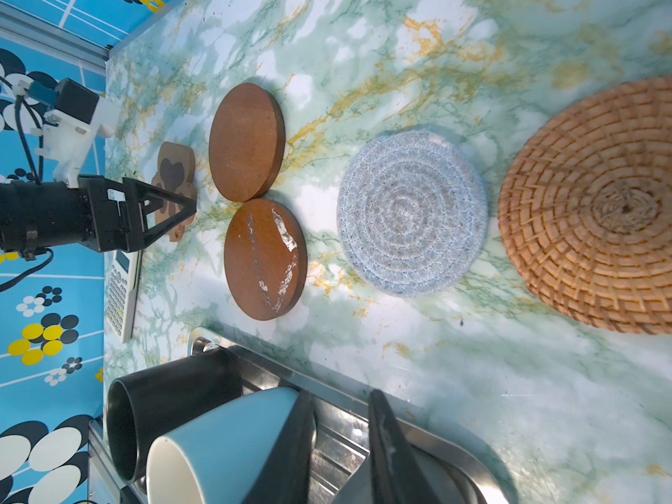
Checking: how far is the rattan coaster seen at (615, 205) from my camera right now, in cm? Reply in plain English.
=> About 12.9 cm.
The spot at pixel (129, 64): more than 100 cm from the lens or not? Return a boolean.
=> false
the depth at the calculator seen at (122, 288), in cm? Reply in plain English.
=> That's 46.7 cm.
